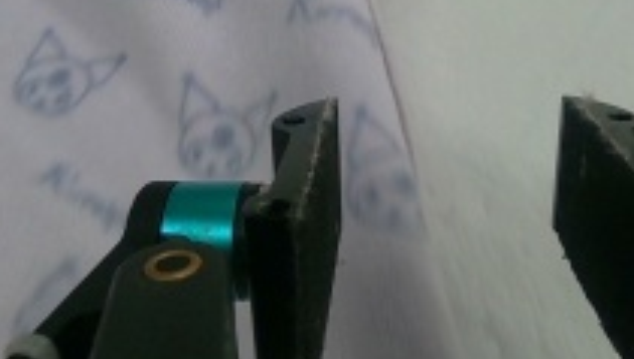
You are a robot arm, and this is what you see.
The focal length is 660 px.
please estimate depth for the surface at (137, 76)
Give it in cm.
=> ~15.4 cm
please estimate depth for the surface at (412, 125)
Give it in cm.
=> ~15.7 cm
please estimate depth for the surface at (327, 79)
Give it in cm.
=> ~12.8 cm
